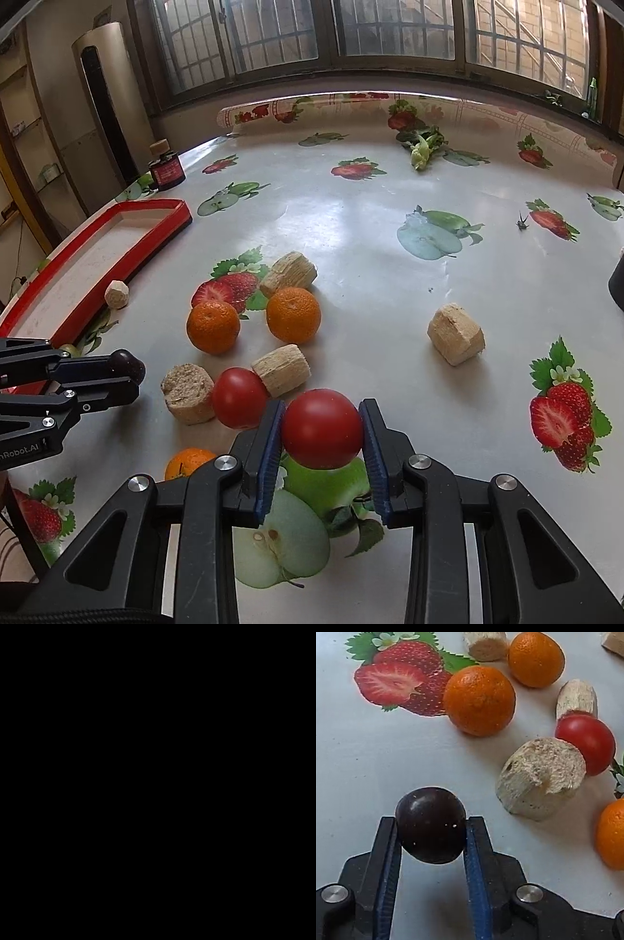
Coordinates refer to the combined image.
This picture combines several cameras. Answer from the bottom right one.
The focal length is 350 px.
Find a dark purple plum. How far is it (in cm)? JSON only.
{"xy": [431, 824], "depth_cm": 10.7}
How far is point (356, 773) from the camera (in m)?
0.159
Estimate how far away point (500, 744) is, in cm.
17.9
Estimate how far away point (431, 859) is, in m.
0.110
